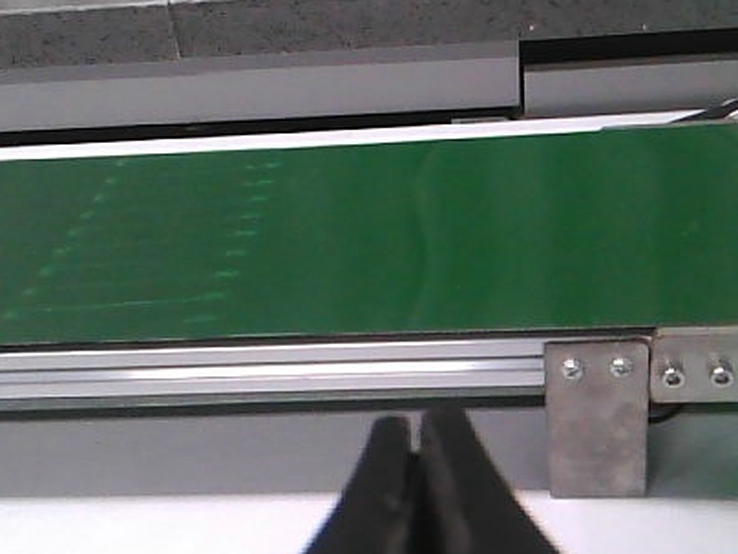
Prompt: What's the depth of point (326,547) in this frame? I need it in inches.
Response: 3.3 inches

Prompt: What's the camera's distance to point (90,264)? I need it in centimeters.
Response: 36.0 centimeters

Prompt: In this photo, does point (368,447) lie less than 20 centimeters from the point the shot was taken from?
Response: yep

